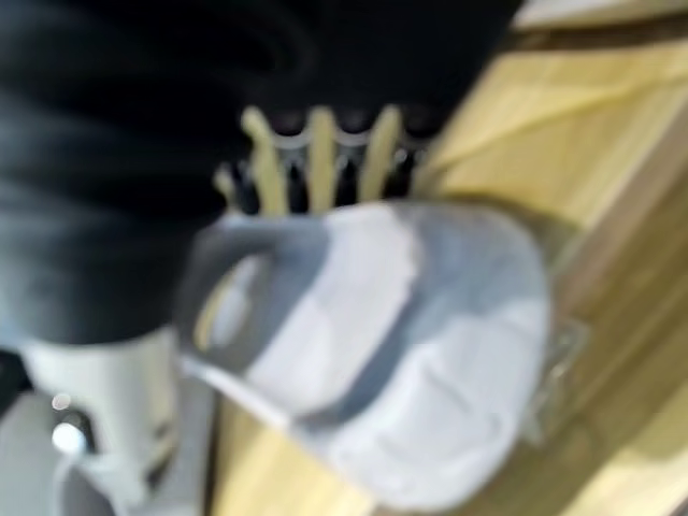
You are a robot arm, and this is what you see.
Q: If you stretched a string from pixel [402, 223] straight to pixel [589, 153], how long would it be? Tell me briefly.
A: It's about 2.7 inches.
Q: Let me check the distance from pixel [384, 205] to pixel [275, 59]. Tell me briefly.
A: Approximately 2.5 inches.
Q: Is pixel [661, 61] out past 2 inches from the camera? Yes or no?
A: yes
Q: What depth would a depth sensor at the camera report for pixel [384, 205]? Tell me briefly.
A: Roughly 4.4 inches from the viewpoint.
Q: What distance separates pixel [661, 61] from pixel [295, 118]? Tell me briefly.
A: About 4.9 inches.
